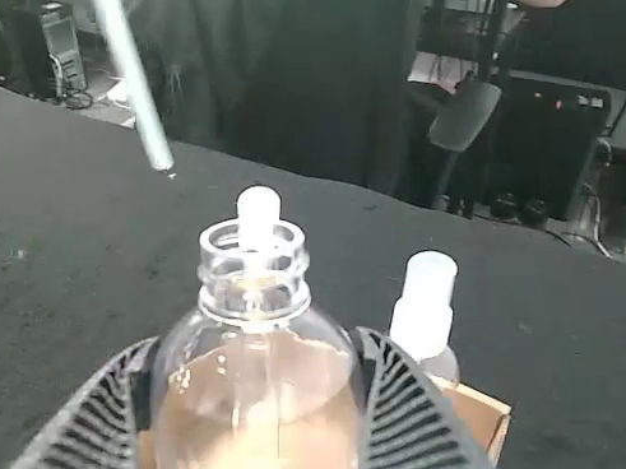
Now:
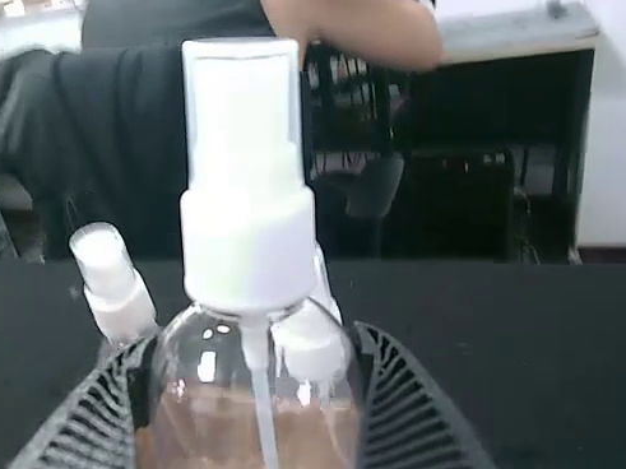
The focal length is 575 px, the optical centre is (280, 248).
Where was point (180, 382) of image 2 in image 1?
moved
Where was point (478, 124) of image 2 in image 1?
[587, 58]
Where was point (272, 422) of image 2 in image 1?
hidden
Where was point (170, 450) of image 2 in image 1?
moved
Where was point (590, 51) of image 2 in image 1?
out of view
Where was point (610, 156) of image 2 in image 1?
out of view
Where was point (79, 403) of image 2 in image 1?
on the gripper
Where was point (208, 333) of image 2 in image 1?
moved
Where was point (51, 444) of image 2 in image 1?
on the gripper
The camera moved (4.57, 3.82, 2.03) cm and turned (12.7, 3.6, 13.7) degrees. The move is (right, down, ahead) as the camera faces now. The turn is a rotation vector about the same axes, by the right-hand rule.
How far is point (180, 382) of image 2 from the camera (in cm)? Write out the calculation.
Same point in image 1: it moved, so can't triangulate
Estimated depth: about 11.1 cm
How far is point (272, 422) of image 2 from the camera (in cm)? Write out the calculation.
Same point in image 1: hidden, so can't triangulate
Estimated depth: about 11.2 cm
